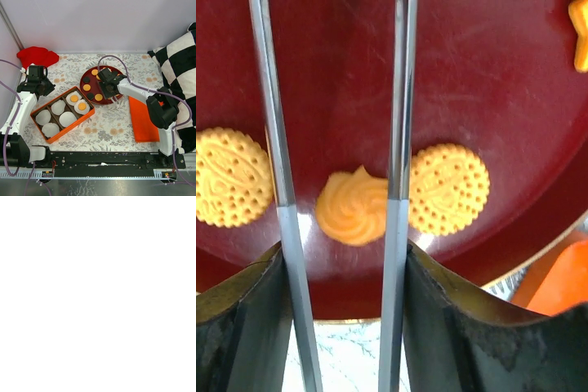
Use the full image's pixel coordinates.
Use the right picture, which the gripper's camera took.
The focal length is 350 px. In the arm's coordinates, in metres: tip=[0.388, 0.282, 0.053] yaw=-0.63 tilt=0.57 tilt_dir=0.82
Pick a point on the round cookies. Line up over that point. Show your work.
Round cookies: pixel (222, 176)
Where the gripper would land: (342, 218)
Offset right in the picture ≈ -0.056 m
Offset up in the picture ≈ 0.023 m
Picture right, in the arm's axes = (cos(yaw), sin(yaw)) = (cos(-0.63), sin(-0.63)) = (0.808, -0.589)
Picture up, in the arm's axes = (-sin(yaw), cos(yaw)) = (0.589, 0.808)
Move = offset right · picture right + offset up · picture up = -0.056 · (0.808, -0.589) + 0.023 · (0.589, 0.808) = (-0.032, 0.052) m
Target = tip + move = (0.388, 0.282) + (-0.032, 0.052) = (0.356, 0.334) m
Distance to move = √((-0.032)² + 0.052²) = 0.061 m
Lined up already (within 0.02 m)? 0.061 ≥ 0.02, so no
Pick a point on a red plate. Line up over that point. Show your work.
Red plate: pixel (505, 90)
Where the gripper would land: (342, 218)
Offset right in the picture ≈ 0.083 m
Offset up in the picture ≈ 0.061 m
Picture right, in the arm's axes = (cos(yaw), sin(yaw)) = (cos(-0.63), sin(-0.63)) = (0.808, -0.589)
Picture up, in the arm's axes = (-sin(yaw), cos(yaw)) = (0.589, 0.808)
Move = offset right · picture right + offset up · picture up = 0.083 · (0.808, -0.589) + 0.061 · (0.589, 0.808) = (0.103, 0.000) m
Target = tip + move = (0.388, 0.282) + (0.103, 0.000) = (0.491, 0.282) m
Distance to move = √(0.103² + 0.000²) = 0.103 m
Lined up already (within 0.02 m)? 0.103 ≥ 0.02, so no
